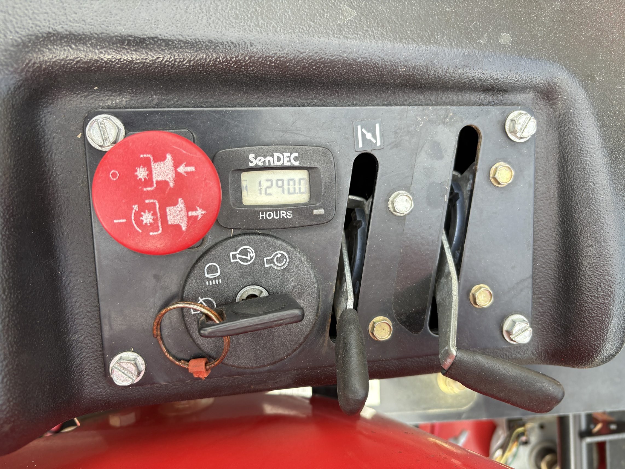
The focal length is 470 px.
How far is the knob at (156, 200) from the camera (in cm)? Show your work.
Endpoints: (91, 192), (221, 192)
True size ≈ 4.5 cm
Size in pixels = 221 - 91 = 130 px
Depth = focal length · true size / size in pixels = 470 · 4.5 / 130 = 16.3 cm
